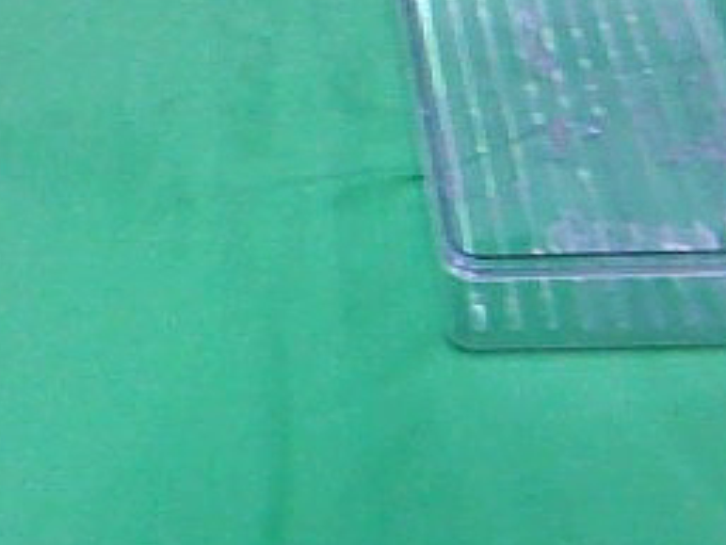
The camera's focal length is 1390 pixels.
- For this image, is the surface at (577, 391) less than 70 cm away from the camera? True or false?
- true
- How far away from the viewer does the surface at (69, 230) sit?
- 46.2 cm
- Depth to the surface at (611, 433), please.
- 42.3 cm
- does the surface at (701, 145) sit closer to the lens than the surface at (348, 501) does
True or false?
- false
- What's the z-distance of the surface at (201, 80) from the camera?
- 51.1 cm
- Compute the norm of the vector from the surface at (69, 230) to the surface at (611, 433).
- 18.7 cm
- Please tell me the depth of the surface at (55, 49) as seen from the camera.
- 51.8 cm
